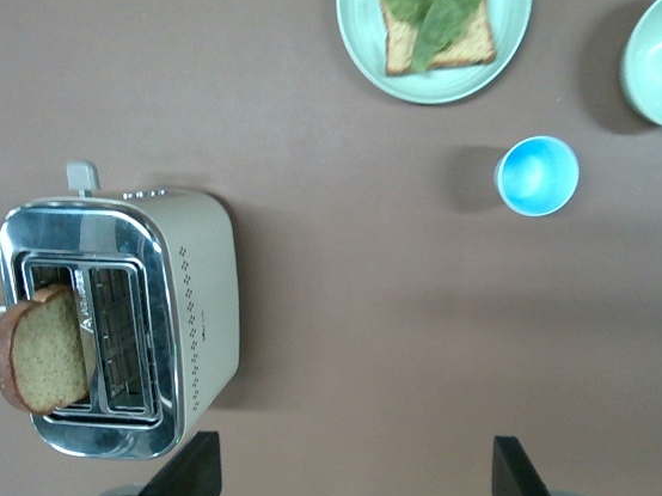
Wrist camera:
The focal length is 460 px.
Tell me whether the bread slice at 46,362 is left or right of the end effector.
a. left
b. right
a
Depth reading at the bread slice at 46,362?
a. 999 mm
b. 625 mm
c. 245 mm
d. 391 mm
d
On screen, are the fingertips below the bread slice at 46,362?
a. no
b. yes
b
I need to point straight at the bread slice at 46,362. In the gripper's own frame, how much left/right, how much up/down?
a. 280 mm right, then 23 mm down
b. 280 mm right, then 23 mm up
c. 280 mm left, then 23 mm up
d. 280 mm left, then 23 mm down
d
